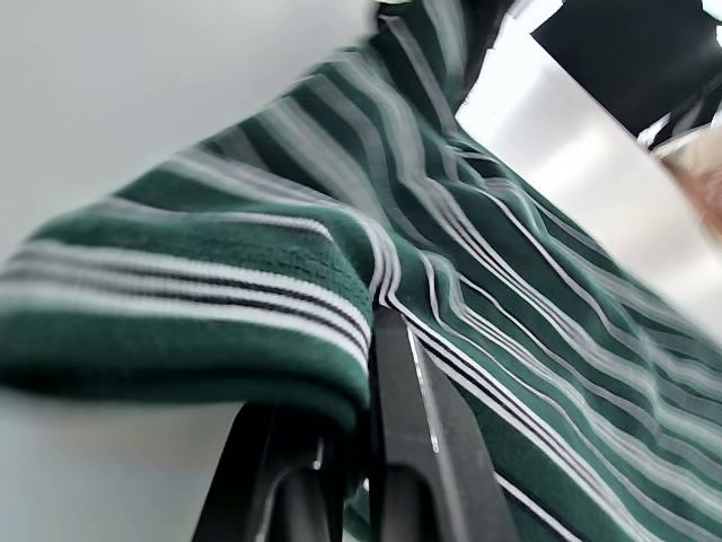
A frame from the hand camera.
- What's the depth of the spot at pixel (513,247) in this frame, in mm? A rough figure will do. Write numbers in words.
- one hundred ninety-three millimetres
- I want to know how far the spot at pixel (205,387) is from the camera. Give it in mm. A rough figure will do. Write numbers in words.
- sixty-six millimetres
- Out of the spot at pixel (298,270) and the spot at pixel (513,263), which one is the farther away?
- the spot at pixel (513,263)
- Tell me the distance between the camera and the spot at pixel (71,425). Give it in mm. A rough figure will do. Write numbers in words.
- ninety-four millimetres
